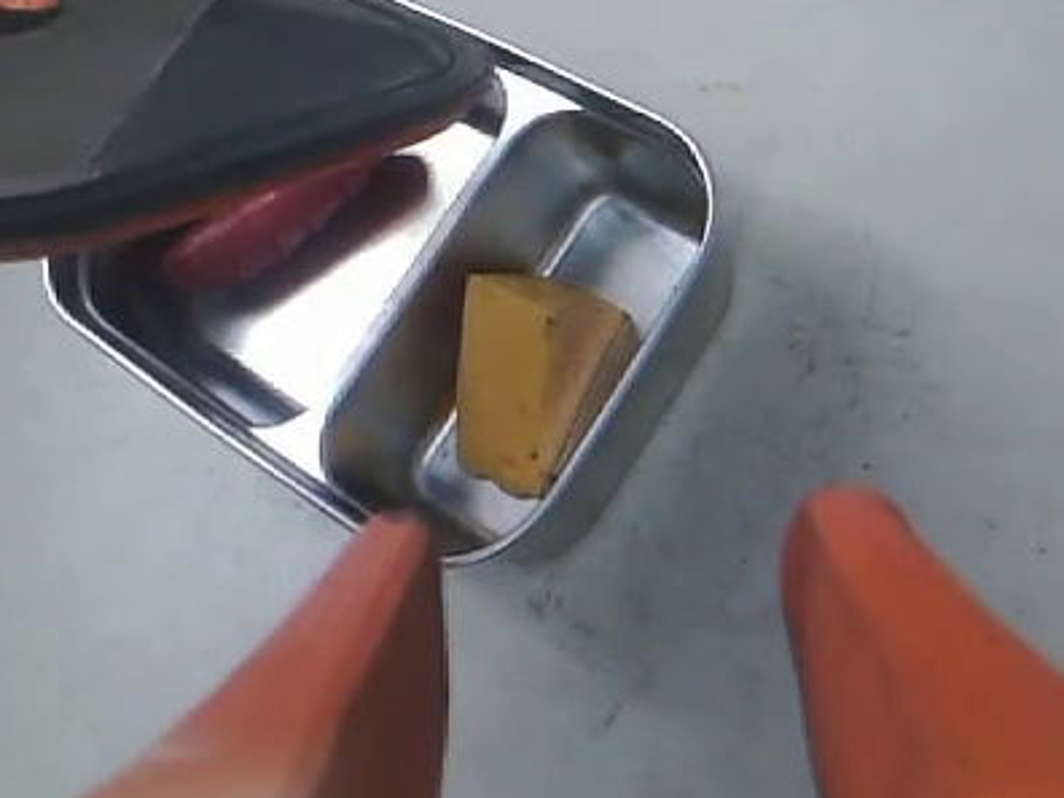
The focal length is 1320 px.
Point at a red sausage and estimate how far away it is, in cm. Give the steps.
Pixel: (261, 227)
Edge pixels: (171, 276), (368, 177)
Size in pixels = sqrt((368 - 171)^2 + (276 - 177)^2) = 220 px
Physical size ≈ 8.1 cm
Distance = focal length * physical size / size in pixels = 1320 * 8.1 / 220 = 48.6 cm
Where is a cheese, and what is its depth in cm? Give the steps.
Pixel: (549, 347)
Edge pixels: (473, 475), (568, 285)
Size in pixels = sqrt((568 - 473)^2 + (475 - 285)^2) = 212 px
Physical size ≈ 7.0 cm
Distance = focal length * physical size / size in pixels = 1320 * 7.0 / 212 = 43.6 cm
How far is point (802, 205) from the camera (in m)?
0.440
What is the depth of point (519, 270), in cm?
45.5
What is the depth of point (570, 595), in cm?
41.4
